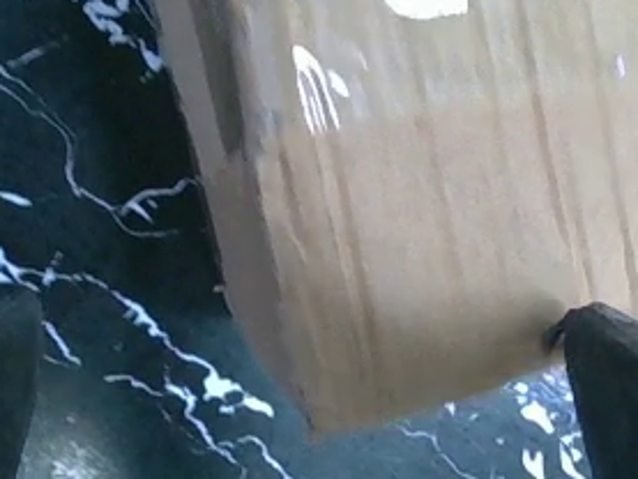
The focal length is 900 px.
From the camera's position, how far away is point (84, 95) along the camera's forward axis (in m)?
0.308

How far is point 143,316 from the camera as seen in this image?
1.027 ft

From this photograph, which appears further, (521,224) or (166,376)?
(166,376)

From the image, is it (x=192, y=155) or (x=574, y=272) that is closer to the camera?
(x=574, y=272)

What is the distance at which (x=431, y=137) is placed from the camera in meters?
0.145

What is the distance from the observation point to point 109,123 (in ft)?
1.017

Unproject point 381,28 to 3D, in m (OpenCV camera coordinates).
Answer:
(0.010, -0.034, 0.144)

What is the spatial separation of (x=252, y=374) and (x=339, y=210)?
0.617 feet

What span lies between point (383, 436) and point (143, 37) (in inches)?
6.56

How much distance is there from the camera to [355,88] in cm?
14.3

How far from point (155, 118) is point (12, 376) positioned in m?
0.190

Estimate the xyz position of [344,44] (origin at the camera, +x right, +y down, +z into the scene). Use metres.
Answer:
(0.004, -0.031, 0.143)

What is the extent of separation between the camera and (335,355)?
0.142 meters

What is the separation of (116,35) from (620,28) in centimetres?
20.3

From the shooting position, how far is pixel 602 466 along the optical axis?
0.129 metres

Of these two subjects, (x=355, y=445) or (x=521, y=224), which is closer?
(x=521, y=224)

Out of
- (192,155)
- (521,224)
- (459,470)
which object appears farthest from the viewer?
(459,470)

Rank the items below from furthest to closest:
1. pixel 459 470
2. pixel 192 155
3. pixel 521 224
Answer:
pixel 459 470, pixel 192 155, pixel 521 224

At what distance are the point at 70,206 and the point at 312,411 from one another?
7.47 inches

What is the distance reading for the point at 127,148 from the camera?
311 mm

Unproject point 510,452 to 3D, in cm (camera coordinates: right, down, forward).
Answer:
(7.2, 8.0, 34.0)

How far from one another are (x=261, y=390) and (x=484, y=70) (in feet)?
0.651

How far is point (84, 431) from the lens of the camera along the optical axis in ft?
1.015
